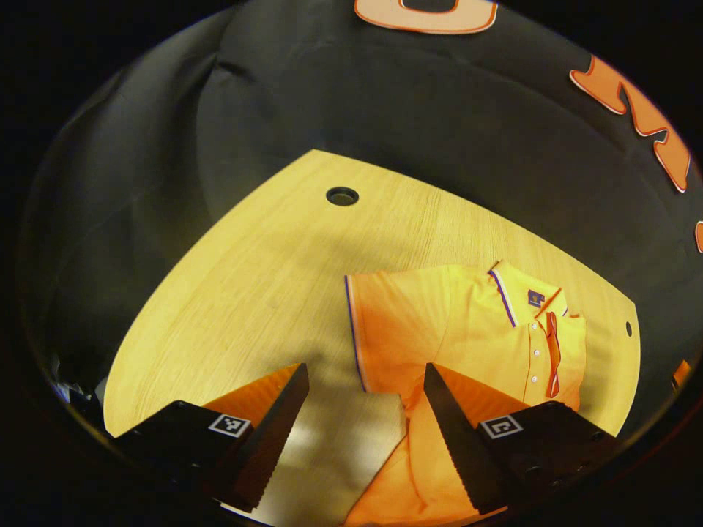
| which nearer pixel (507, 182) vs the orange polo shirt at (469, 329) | orange polo shirt at (469, 329) |
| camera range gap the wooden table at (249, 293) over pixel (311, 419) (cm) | 8.4 |
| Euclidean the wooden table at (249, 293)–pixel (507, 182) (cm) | 49.9 |
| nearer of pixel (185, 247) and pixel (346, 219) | pixel (346, 219) |
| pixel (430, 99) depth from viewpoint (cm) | 30.7 |
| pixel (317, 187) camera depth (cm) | 42.2 |
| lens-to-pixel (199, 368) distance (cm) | 19.6 |
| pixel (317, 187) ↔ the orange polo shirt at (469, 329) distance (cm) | 37.4 |
